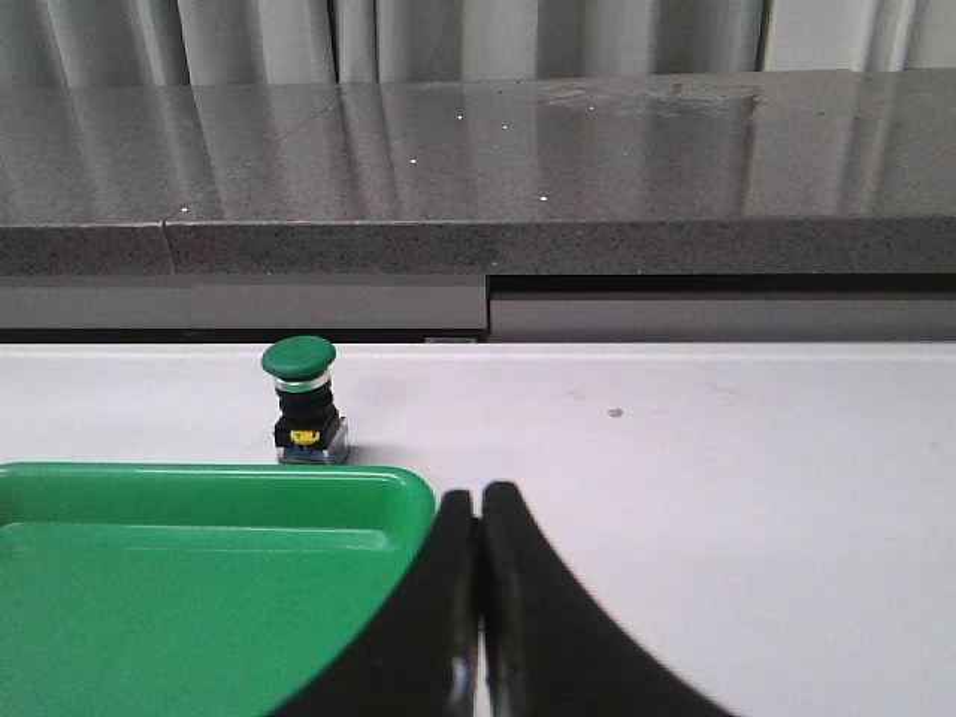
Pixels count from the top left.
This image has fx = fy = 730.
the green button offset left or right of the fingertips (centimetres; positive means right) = -9.3
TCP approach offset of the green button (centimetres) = 26.1
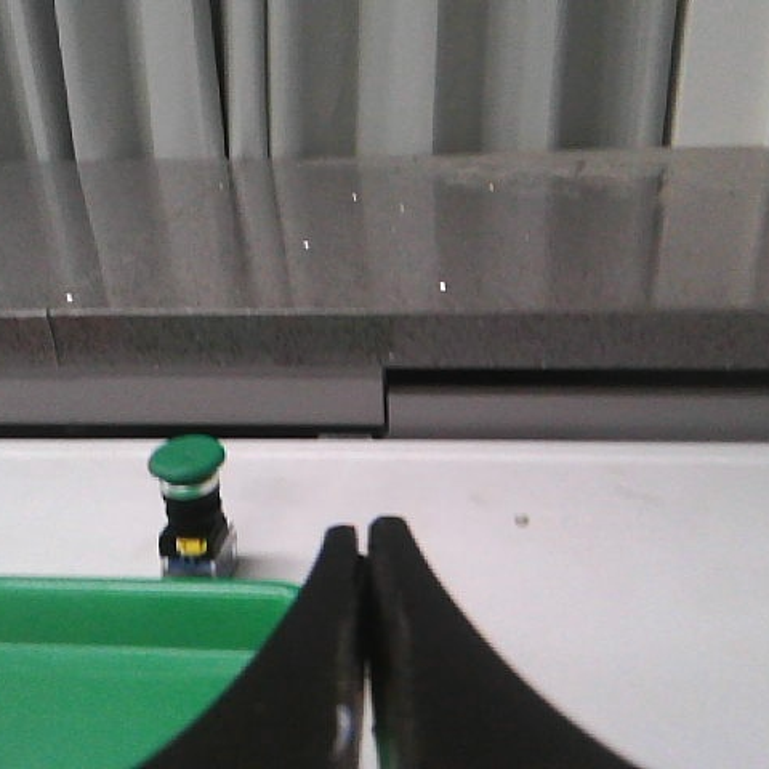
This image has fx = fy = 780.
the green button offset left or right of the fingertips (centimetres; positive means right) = -8.7
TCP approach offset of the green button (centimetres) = 25.1
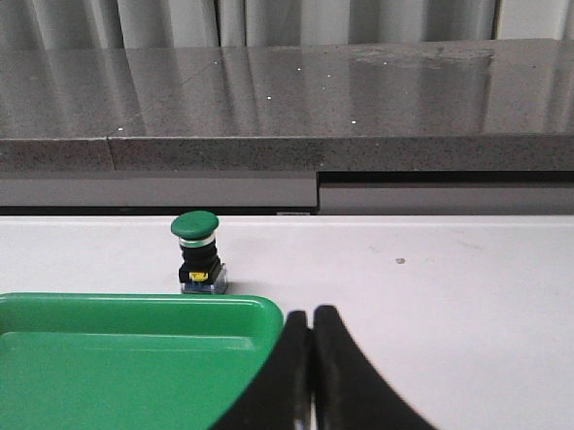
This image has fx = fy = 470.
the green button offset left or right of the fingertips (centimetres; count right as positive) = -9.1
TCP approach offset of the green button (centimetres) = 26.0
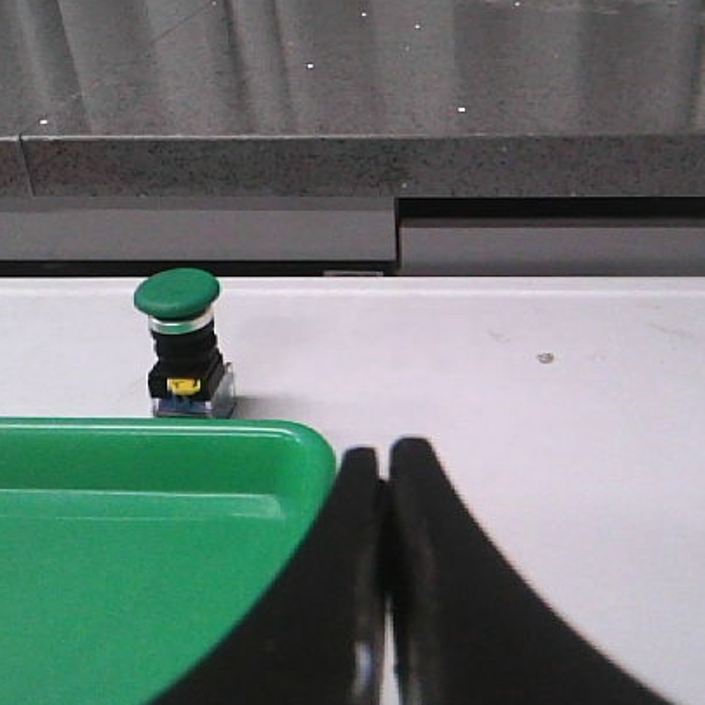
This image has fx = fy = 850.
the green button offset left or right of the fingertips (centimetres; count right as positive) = -9.1
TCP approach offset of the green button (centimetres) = 25.9
